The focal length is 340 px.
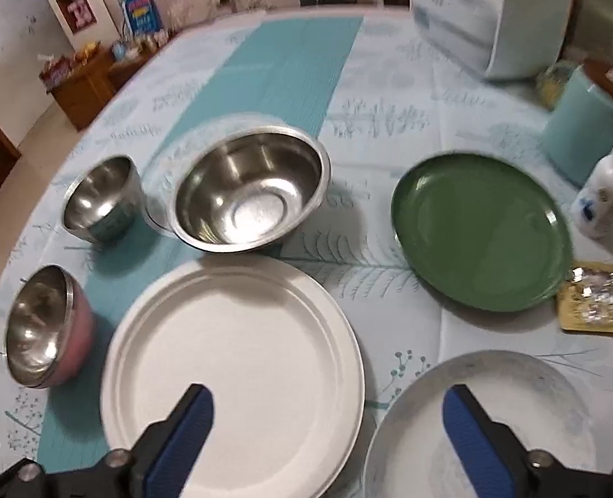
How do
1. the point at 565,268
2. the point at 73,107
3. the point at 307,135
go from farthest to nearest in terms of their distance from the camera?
the point at 73,107 > the point at 307,135 > the point at 565,268

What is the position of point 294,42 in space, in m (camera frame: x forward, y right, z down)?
(0.566, -0.029, -0.397)

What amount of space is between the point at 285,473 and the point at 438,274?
0.648 ft

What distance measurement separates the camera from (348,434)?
0.210 metres

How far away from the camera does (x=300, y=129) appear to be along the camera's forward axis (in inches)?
15.99

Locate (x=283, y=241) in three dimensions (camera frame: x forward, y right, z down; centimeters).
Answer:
(31.9, -2.2, -0.7)

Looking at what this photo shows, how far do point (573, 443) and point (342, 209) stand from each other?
0.290m

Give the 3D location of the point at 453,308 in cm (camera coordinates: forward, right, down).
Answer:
(25.7, 12.0, 4.6)

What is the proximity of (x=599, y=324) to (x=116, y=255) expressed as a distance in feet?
1.650

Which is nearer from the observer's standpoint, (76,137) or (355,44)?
(355,44)

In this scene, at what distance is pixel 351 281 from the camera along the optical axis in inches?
11.23

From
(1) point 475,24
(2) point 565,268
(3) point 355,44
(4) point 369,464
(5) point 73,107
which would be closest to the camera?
(4) point 369,464

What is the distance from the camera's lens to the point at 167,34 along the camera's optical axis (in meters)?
1.812

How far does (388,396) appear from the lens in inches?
9.06

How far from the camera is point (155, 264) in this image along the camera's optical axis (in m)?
0.334

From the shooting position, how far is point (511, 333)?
0.235m

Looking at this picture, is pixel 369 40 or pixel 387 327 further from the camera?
pixel 369 40

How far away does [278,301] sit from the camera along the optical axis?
0.286 metres

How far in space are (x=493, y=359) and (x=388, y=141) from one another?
0.262 m

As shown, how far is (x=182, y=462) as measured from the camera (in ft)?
0.254

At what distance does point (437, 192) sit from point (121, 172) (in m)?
0.351

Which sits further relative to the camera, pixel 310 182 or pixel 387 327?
pixel 310 182

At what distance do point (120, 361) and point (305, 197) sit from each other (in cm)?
23.2
